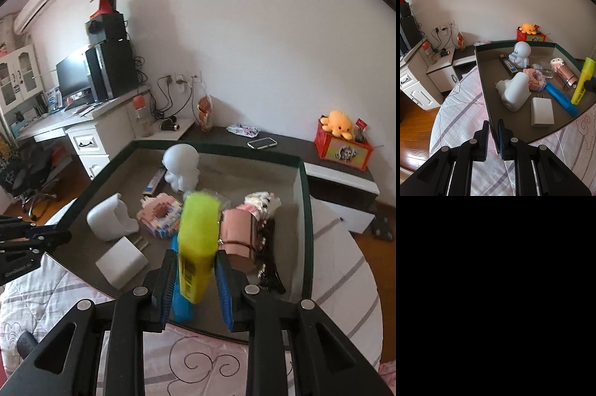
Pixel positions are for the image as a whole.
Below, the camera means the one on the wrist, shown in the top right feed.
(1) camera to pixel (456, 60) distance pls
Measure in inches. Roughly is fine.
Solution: about 32 in
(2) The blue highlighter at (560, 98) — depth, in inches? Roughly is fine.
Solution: about 7 in
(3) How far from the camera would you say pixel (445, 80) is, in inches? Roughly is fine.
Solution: about 34 in
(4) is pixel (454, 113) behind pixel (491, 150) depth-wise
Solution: yes
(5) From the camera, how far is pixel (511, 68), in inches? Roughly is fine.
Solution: about 8 in
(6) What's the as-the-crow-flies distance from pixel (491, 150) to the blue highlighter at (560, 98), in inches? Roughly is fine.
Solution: about 7 in
